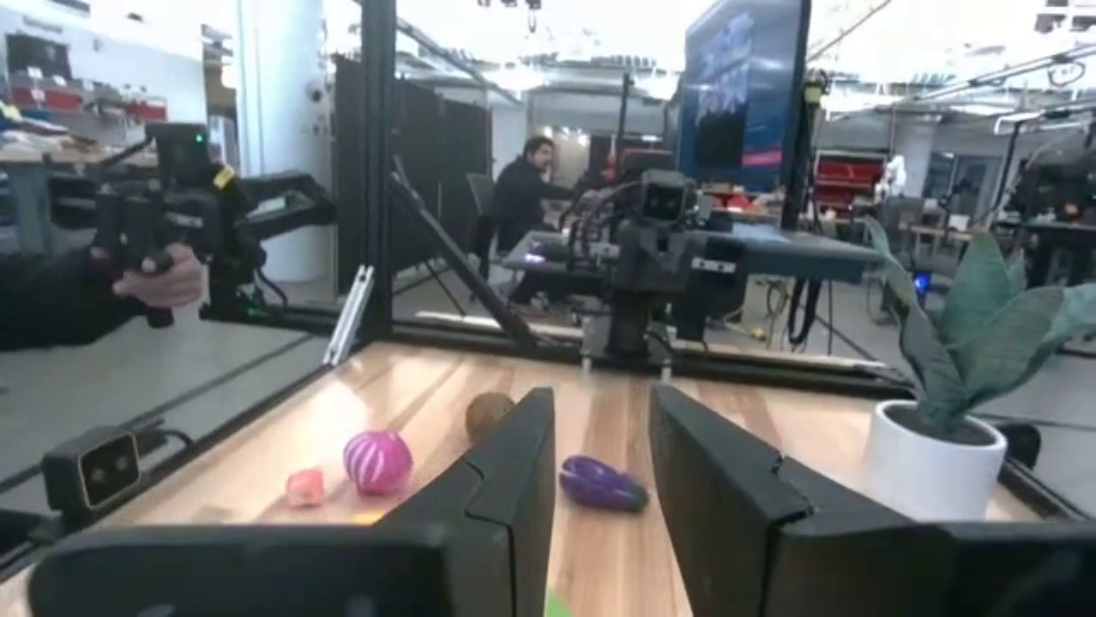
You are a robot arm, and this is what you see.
<question>Does the magenta white-striped ball lie within pixel columns width / 2 to width?</question>
<answer>no</answer>
<question>Where should a text box go to avoid covering the magenta white-striped ball, right or left?</question>
<answer>right</answer>
